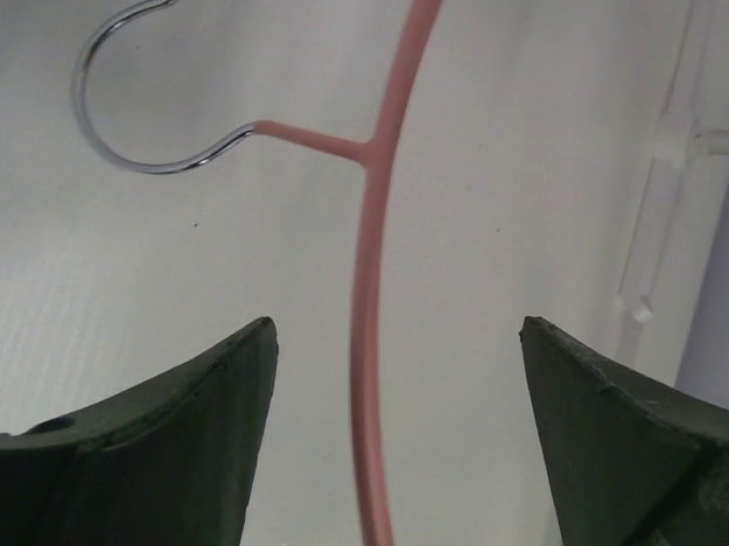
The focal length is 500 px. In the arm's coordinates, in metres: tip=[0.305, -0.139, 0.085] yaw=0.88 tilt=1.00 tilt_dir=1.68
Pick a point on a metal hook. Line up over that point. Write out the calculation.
Metal hook: pixel (218, 148)
Going straight down, the gripper lands at: (256, 282)
Gap right in the image ≈ -0.011 m
Gap up in the image ≈ 0.053 m
Image right, in the arm's axes = (cos(yaw), sin(yaw)) = (cos(0.88), sin(0.88)) = (0.637, 0.771)
Image up, in the arm's axes = (-sin(yaw), cos(yaw)) = (-0.771, 0.637)
Move = gap right × image right + gap up × image up = -0.011 × (0.637, 0.771) + 0.053 × (-0.771, 0.637) = (-0.048, 0.025) m
Goal = tip + move = (0.305, -0.139) + (-0.048, 0.025) = (0.257, -0.114) m
Length of the move = √((-0.048)² + 0.025²) = 0.054 m
Lined up already (within 0.02 m)? 0.054 ≥ 0.02, so no
